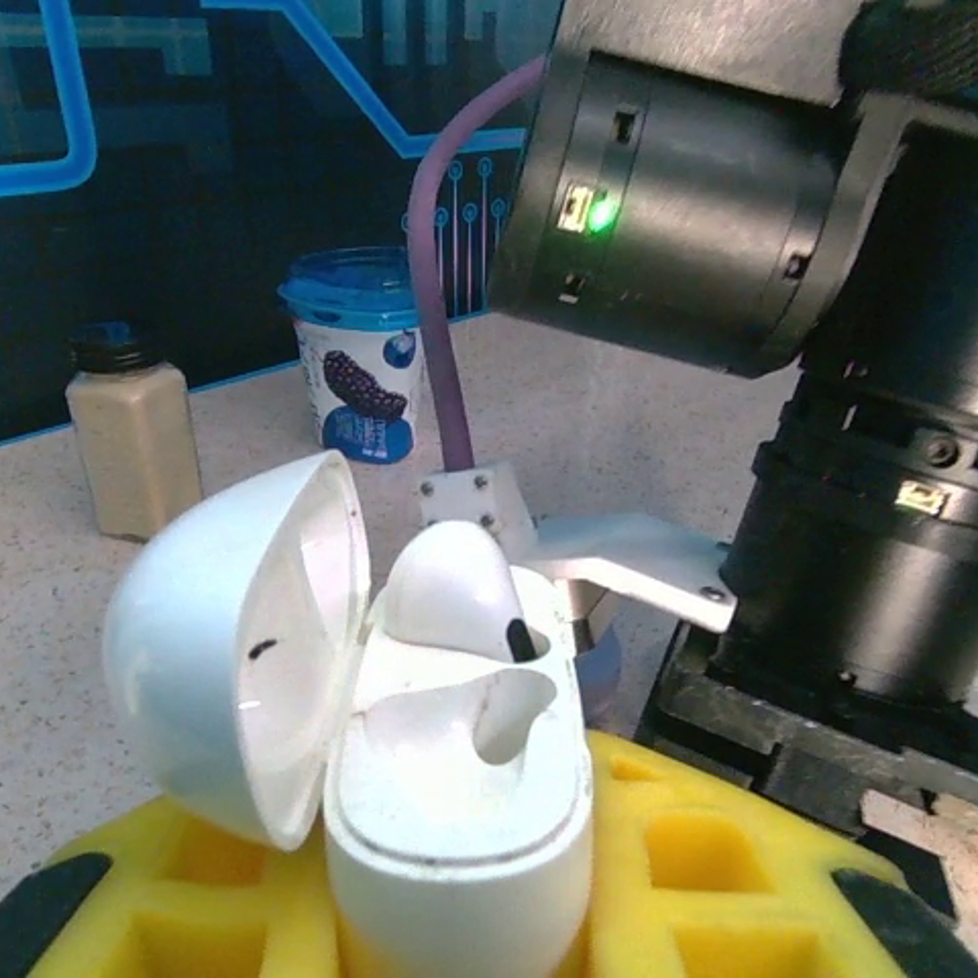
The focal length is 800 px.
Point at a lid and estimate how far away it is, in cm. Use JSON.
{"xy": [235, 620], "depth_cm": 5.2}
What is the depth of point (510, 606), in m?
0.075
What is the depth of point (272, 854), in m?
0.064
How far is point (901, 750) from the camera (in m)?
0.138
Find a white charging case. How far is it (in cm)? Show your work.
Location: (276, 701)
Endpoints: (171, 524), (587, 887)
Apparent size = √((587 − 171)² + (887 − 524)²) = 552 px
True size ≈ 4.1 cm
Depth = focal length × true size ÷ apparent size = 800 × 4.1 ÷ 552 = 5.9 cm
